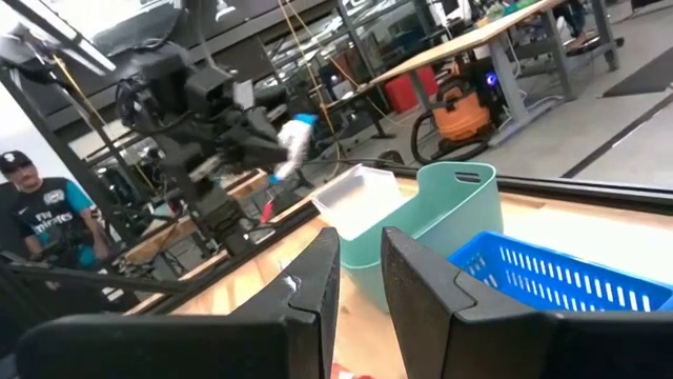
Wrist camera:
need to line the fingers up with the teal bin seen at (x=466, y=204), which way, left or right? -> Right.
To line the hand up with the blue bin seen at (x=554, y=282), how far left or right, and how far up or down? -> Right 162mm / down 107mm.
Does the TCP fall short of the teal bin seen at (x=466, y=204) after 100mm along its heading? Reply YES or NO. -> YES.
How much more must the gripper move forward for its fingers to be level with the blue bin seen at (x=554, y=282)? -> 129mm.
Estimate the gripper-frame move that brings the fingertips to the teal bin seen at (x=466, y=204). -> Right 121mm / down 81mm / forward 223mm.
